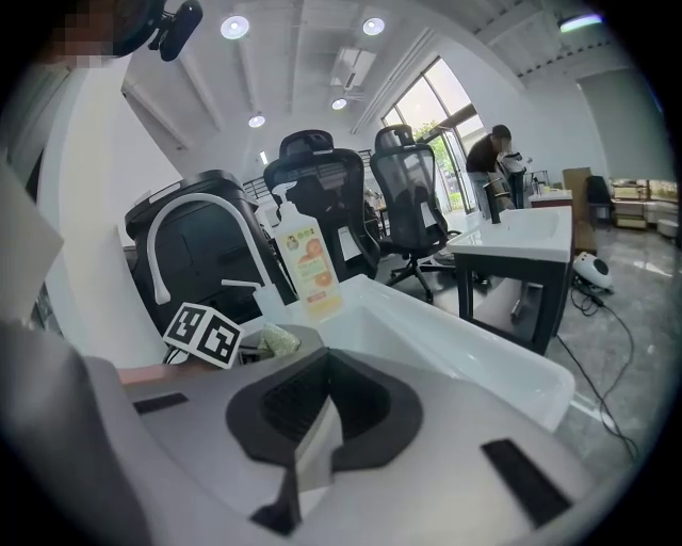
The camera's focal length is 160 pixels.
Query: Give me the depth of point (215, 188).
Result: Around 464 mm
Query: What's the z-distance of point (367, 318) from the camera?
Result: Around 319 mm
Query: What's the range from the camera to point (340, 234)?
Result: Around 750 mm
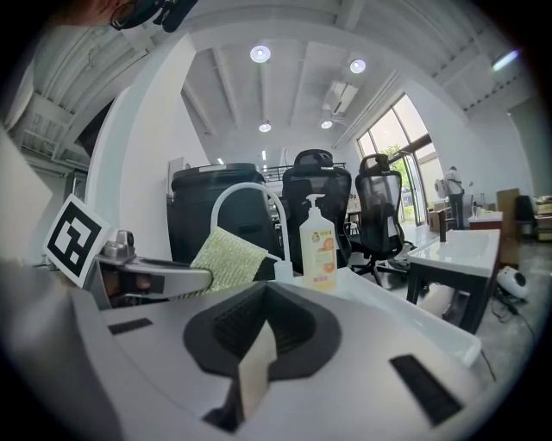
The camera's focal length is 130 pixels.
Query: Give me the depth of point (172, 257).
Result: Around 542 mm
Query: What's the z-distance of point (180, 112) from the camera?
Result: Around 1725 mm
Query: What's the range from the camera to point (297, 147)?
Result: Around 5244 mm
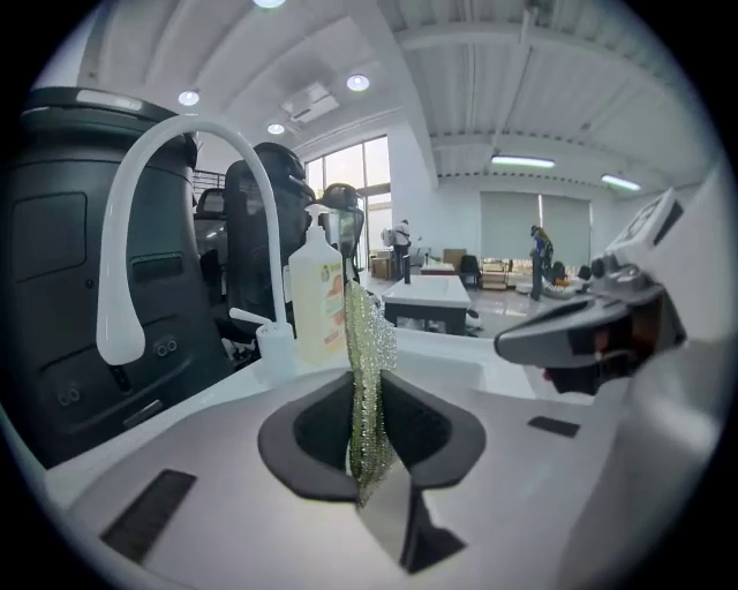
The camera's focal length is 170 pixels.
Query: Give me the depth of point (414, 146).
Result: Around 3828 mm
Query: What's the z-distance of point (446, 179) from the camera?
Result: Around 3815 mm
Query: What's the range from the camera to point (416, 201)?
Result: Around 4279 mm
